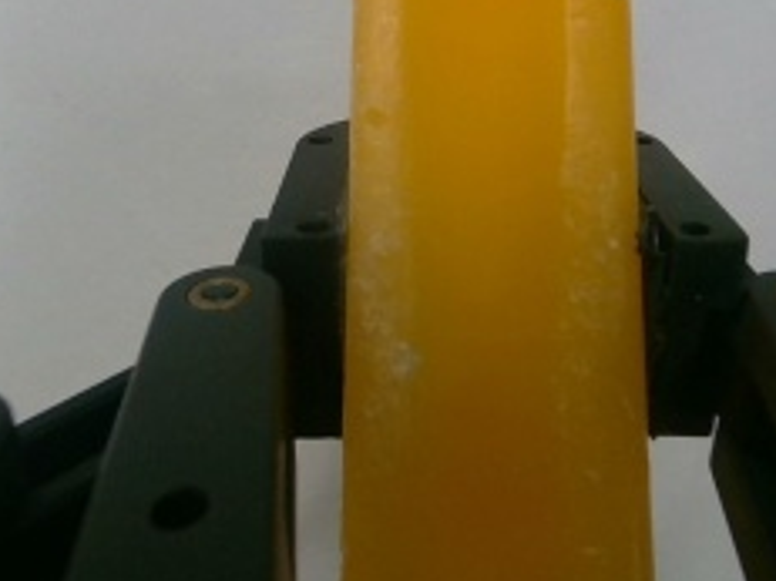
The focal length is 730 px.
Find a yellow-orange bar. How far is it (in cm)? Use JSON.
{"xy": [492, 424], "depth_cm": 7.6}
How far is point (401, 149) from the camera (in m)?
0.083
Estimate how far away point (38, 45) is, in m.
0.174
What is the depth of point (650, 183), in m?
0.091
